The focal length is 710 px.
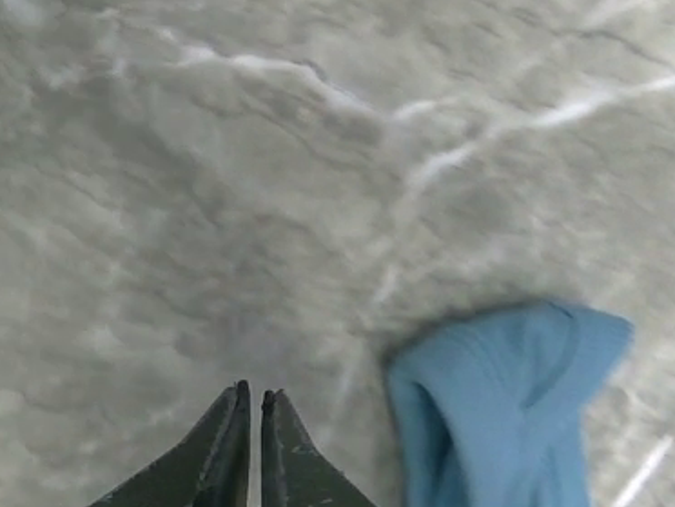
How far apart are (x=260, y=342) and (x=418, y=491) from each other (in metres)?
0.069

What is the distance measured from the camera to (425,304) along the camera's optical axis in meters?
0.195

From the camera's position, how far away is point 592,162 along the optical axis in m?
0.203

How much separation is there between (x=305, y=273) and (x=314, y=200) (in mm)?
18

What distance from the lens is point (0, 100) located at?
142 millimetres

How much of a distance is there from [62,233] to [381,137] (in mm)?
78

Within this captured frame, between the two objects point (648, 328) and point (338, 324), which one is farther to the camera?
point (648, 328)

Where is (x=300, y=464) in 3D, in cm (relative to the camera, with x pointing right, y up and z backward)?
(-0.5, -3.0, -9.9)

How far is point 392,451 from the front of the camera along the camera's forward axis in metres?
0.204

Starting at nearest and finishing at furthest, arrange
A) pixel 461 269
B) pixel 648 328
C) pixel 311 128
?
pixel 311 128, pixel 461 269, pixel 648 328

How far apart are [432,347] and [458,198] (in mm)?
40

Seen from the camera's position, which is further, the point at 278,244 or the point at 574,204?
the point at 574,204

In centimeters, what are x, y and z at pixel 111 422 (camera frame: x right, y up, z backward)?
(-5.5, -4.1, -16.8)

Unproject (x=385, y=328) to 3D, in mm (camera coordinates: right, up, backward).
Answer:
(13, -20, -192)

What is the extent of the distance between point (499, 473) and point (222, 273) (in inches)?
3.89

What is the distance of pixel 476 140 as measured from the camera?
0.614ft

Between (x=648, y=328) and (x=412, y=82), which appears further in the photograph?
(x=648, y=328)

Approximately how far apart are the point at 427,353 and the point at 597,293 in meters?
0.061

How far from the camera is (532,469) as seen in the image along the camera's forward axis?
0.211 m

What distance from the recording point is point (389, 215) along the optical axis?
0.183 meters

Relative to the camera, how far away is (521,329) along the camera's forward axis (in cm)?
19.7

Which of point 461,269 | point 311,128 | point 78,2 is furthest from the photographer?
point 461,269

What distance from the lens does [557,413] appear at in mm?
207
